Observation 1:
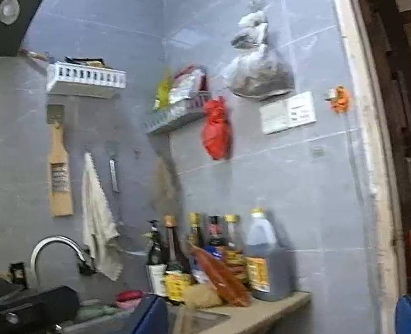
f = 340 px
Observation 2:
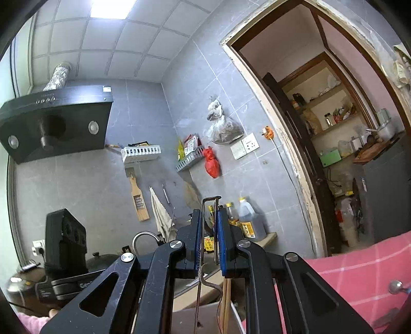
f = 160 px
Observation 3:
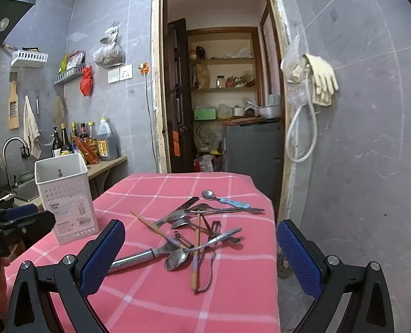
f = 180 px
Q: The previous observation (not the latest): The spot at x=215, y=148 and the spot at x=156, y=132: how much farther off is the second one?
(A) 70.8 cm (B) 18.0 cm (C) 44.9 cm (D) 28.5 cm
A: B
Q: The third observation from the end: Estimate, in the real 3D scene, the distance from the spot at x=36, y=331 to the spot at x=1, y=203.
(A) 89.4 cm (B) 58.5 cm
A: A
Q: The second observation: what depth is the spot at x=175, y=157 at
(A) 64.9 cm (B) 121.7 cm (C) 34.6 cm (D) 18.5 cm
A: B
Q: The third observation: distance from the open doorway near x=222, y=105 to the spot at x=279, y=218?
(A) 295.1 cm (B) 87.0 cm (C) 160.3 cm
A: C
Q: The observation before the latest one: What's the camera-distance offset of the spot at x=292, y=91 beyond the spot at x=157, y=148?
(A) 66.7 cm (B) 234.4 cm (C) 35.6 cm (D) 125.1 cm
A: A
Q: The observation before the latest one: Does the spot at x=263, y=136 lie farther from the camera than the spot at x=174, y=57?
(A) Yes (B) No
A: B
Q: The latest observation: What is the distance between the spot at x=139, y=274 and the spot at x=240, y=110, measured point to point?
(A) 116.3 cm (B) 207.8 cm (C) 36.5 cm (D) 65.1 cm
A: B
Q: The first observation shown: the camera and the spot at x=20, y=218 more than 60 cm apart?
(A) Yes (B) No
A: A
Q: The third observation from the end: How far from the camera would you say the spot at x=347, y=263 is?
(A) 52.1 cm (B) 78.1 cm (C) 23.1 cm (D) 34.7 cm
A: B
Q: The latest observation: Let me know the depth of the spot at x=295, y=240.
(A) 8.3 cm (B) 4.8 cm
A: A
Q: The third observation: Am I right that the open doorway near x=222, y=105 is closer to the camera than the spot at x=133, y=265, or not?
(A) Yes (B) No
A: B
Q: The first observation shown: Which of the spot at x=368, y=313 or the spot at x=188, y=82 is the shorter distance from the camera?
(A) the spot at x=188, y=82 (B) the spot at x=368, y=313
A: B
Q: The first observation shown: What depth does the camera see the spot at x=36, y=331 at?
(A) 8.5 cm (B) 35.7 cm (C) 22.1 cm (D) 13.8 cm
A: D
